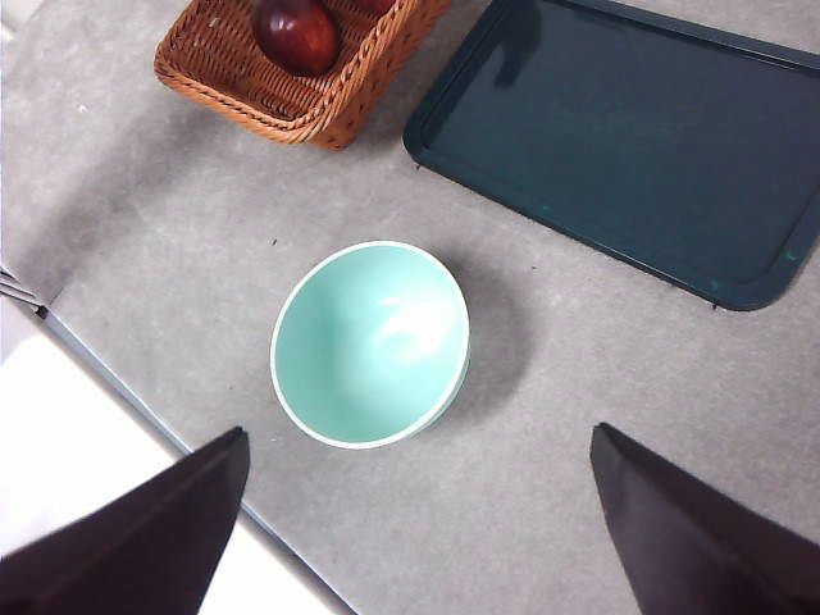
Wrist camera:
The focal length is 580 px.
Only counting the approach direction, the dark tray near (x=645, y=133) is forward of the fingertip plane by 27.5 centimeters.
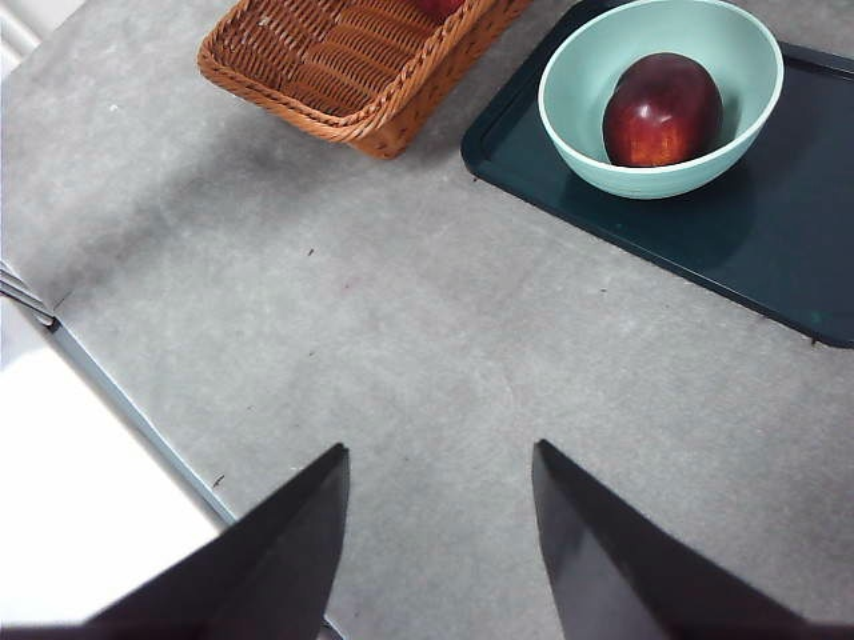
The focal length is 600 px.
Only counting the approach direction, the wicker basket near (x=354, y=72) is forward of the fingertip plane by 39.8 centimeters.
